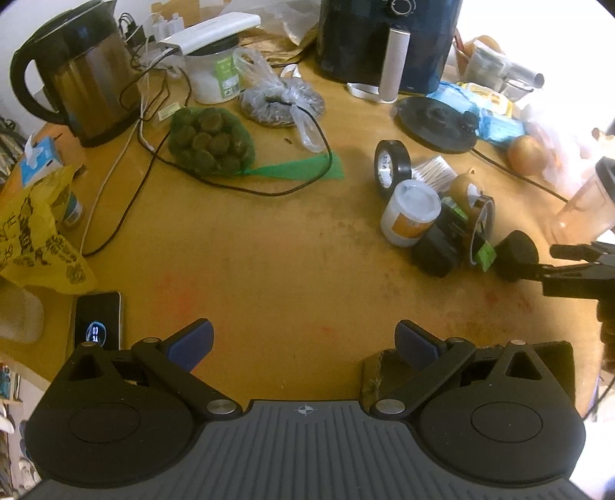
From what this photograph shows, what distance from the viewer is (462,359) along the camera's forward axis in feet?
0.253

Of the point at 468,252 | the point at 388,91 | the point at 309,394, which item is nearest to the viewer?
the point at 309,394

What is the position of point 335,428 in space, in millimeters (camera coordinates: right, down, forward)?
(7, 37, 54)

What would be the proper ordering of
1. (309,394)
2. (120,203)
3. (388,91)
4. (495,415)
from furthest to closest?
(388,91) > (120,203) > (309,394) > (495,415)

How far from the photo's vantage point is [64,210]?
0.877ft

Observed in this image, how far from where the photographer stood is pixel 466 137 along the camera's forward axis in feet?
1.317

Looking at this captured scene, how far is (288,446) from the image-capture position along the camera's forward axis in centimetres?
4.8

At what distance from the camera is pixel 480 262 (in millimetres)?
298

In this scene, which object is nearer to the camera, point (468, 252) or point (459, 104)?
point (468, 252)

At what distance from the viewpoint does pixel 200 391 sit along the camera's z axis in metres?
0.065

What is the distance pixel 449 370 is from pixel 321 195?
30.0 cm

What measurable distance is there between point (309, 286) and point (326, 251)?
0.148 feet

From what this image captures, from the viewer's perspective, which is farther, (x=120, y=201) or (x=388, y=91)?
(x=388, y=91)

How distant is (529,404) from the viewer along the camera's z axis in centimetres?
4.8

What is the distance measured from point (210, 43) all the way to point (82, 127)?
0.889 ft

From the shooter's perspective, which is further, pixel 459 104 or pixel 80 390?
pixel 459 104

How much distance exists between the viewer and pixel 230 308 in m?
0.284

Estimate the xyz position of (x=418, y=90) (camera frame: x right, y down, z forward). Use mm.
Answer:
(220, -320, 454)

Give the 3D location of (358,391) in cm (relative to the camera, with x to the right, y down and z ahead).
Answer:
(5.1, 13.0, 25.2)

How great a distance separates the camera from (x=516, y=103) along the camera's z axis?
0.442m

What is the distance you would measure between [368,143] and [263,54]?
1.108 feet

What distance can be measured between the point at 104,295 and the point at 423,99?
23.03 inches

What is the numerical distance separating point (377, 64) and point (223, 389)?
534mm
